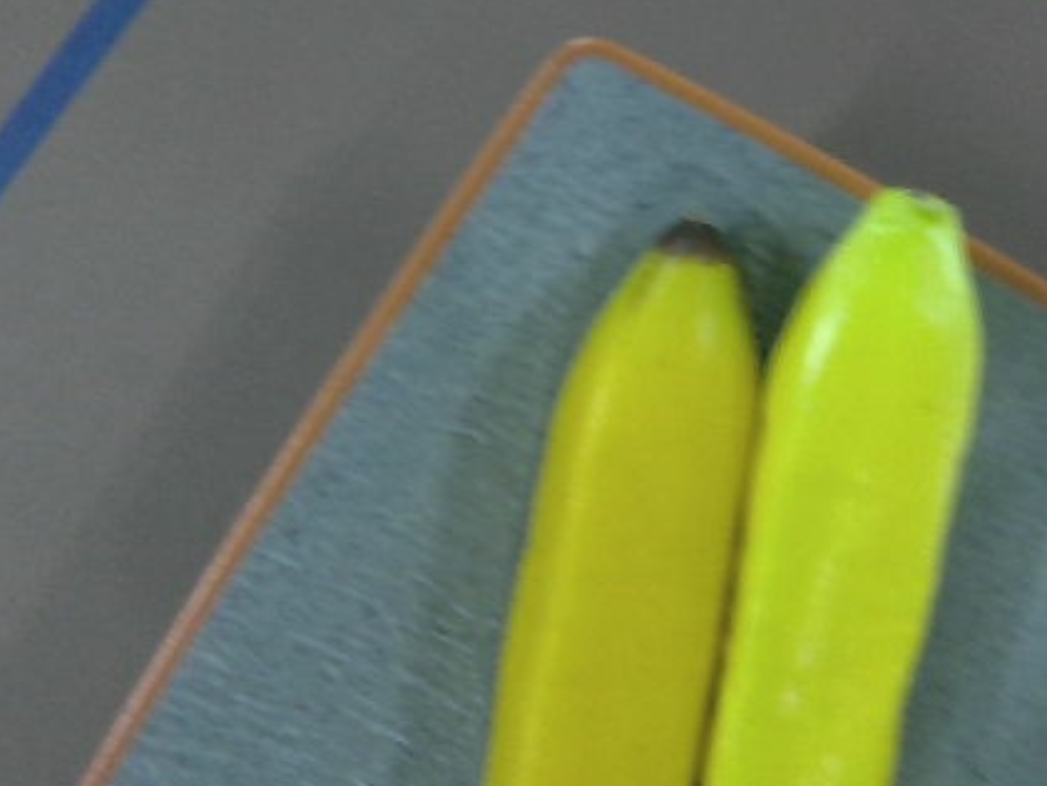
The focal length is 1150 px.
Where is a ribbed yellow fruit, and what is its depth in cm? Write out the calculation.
Location: (613, 635)
Endpoints: (521, 571), (722, 602)
Size in the image = √((722 − 521)² + (602 − 571)²) = 203 px
Real size ≈ 3.7 cm
Distance = focal length × real size ÷ size in the image = 1150 × 3.7 ÷ 203 = 21.0 cm
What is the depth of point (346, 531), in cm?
23.7
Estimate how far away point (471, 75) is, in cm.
25.7
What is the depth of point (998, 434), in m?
0.232
